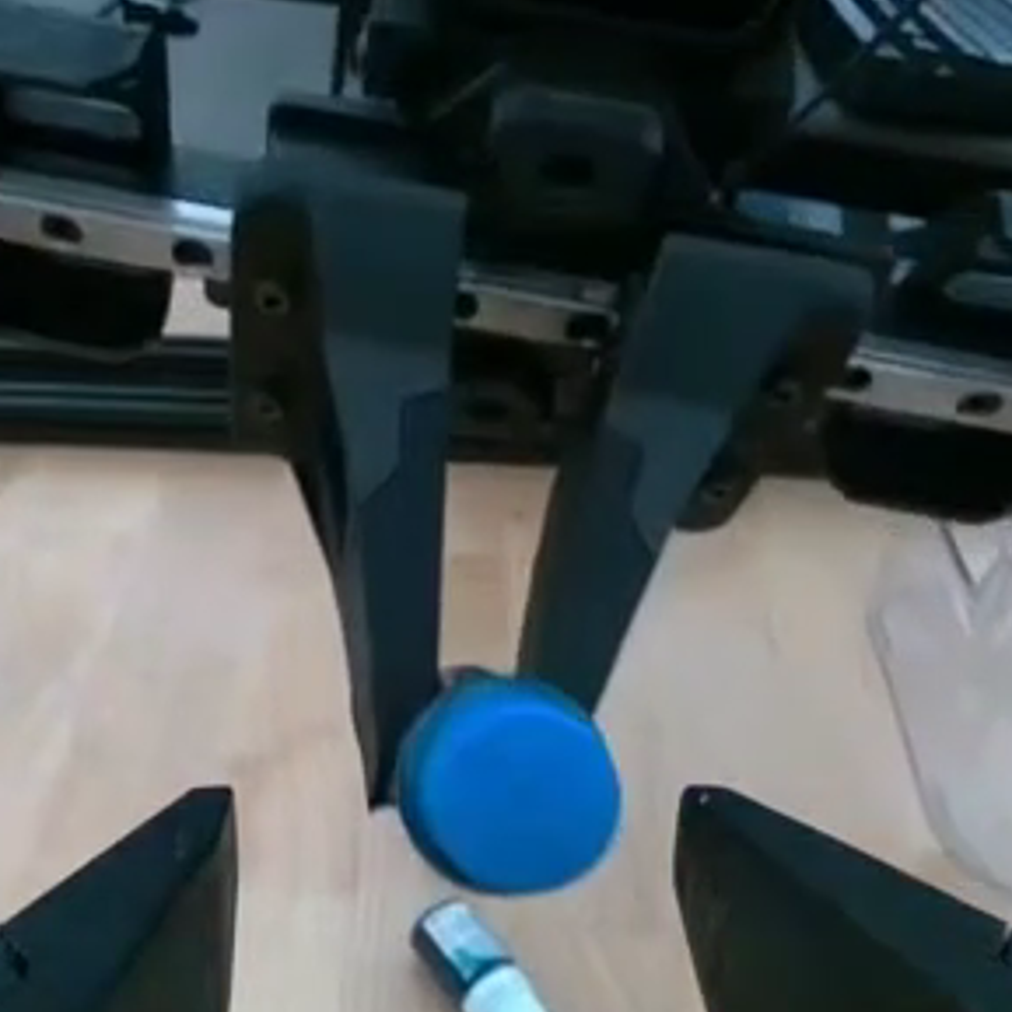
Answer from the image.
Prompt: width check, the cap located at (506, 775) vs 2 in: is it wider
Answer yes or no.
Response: no

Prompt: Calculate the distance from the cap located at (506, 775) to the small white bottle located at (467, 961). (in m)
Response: The estimated distance from the small white bottle located at (467, 961) to the cap located at (506, 775) is 0.198 m.

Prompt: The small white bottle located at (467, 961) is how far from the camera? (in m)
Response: Measured from the camera, the small white bottle located at (467, 961) is 0.282 m away.

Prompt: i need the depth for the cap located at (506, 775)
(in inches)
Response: From the lens, the cap located at (506, 775) is about 3.8 in away.

